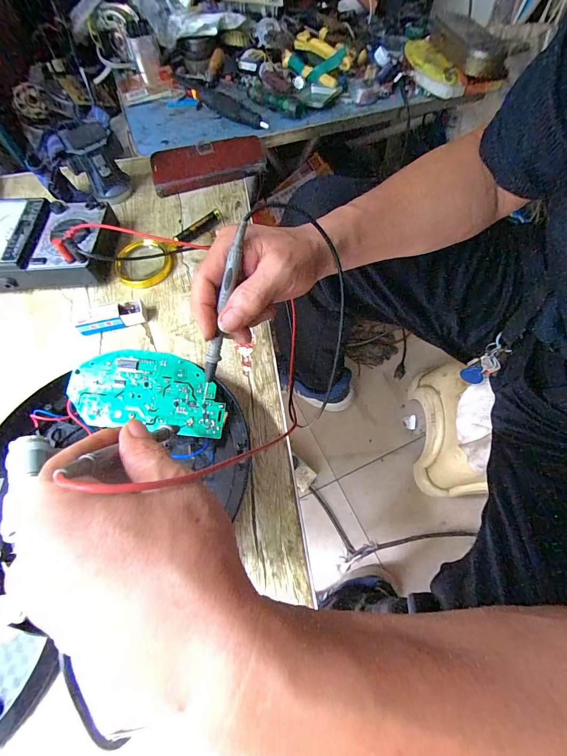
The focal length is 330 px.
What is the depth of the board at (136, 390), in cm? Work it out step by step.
Edge pixels: (66, 391), (225, 405)
Physical size: about 14.7 cm
Apparent size = sqrt((225 - 66)^2 + (405 - 391)^2) = 160 px
Depth = focal length * physical size / apparent size = 330 * 14.7 / 160 = 30.3 cm
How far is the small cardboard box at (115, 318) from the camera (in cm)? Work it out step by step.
Edge pixels: (75, 324), (146, 310)
Physical size: about 8.2 cm
Apparent size = sqrt((146 - 75)^2 + (324 - 310)^2) = 72 px
Depth = focal length * physical size / apparent size = 330 * 8.2 / 72 = 37.6 cm
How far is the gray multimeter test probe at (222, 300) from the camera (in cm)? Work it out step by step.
Edge pixels: (244, 218), (202, 403)
Physical size: about 15.1 cm
Apparent size = sqrt((244 - 202)^2 + (403 - 218)^2) = 190 px
Depth = focal length * physical size / apparent size = 330 * 15.1 / 190 = 26.2 cm
